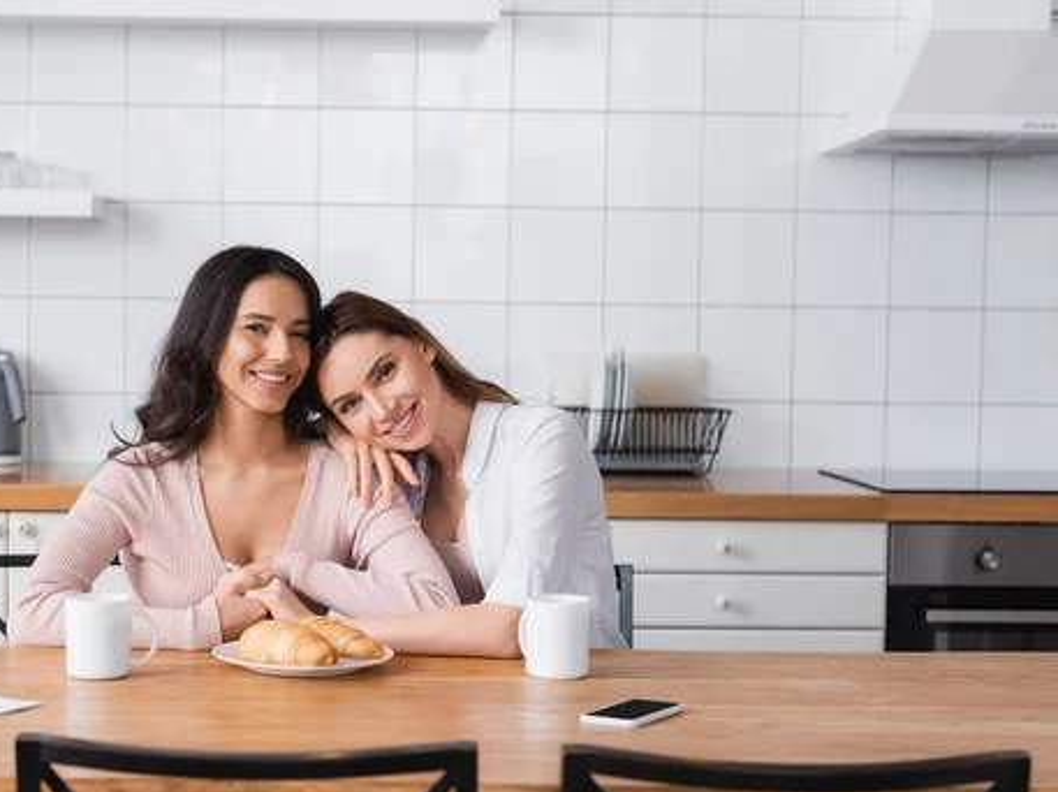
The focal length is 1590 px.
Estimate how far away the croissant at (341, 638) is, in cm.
185.8
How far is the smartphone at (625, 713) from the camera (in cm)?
165.1
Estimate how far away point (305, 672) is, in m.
1.825
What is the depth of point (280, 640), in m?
1.830
